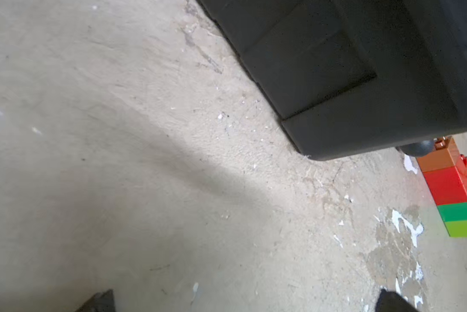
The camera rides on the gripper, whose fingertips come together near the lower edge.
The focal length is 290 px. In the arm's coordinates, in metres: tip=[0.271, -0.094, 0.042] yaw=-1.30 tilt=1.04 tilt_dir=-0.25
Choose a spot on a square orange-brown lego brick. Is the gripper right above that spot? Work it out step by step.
Square orange-brown lego brick: at (444, 157)
Where the gripper would land: (197, 301)
Offset right in the picture ≈ 0.260 m
Offset up in the picture ≈ 0.108 m
Picture right, in the arm's axes = (cos(yaw), sin(yaw)) = (cos(-1.30), sin(-1.30)) = (0.267, -0.964)
Picture up, in the arm's axes = (-sin(yaw), cos(yaw)) = (0.964, 0.267)
Move = offset right * picture right + offset up * picture up = 0.260 * (0.267, -0.964) + 0.108 * (0.964, 0.267) = (0.174, -0.222) m
New position = tip + move = (0.271, -0.094) + (0.174, -0.222) = (0.445, -0.316) m
Length of the move = sqrt(0.174^2 + (-0.222)^2) = 0.282 m
Lined up (within 0.02 m)? 0.282 >= 0.02, so no
